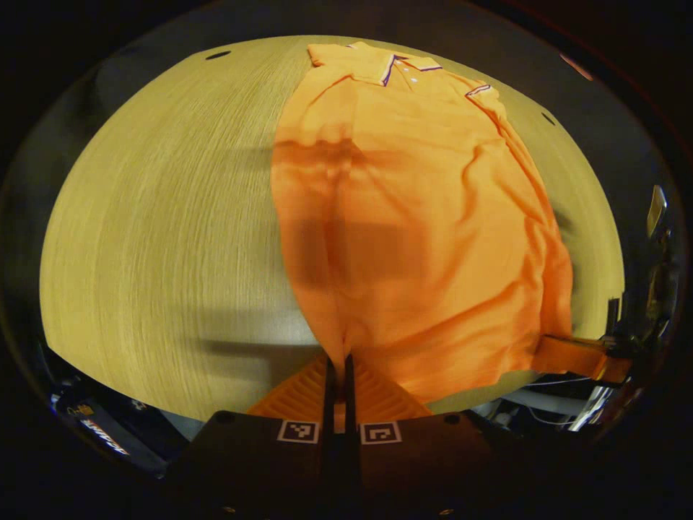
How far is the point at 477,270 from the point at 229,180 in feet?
0.709

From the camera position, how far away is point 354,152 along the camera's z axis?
0.548 ft

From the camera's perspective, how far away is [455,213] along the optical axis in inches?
6.86

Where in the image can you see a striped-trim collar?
(380, 71)

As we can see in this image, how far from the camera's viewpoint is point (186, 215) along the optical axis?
5.74 inches

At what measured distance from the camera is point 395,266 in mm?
152

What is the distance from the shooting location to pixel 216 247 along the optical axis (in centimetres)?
14.7

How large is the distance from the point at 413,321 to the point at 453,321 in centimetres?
3.6

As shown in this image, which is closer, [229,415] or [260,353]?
[229,415]

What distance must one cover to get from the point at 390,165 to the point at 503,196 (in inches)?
5.03

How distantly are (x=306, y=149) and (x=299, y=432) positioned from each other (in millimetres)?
198

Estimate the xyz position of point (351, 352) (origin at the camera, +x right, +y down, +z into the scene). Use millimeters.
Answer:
(3, 66, 135)

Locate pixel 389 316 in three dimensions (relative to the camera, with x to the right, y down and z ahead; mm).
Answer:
(28, 41, 143)

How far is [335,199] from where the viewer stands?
6.04 inches

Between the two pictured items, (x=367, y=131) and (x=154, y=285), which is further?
(x=367, y=131)

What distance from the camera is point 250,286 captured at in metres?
0.147

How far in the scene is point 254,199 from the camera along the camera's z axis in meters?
0.156
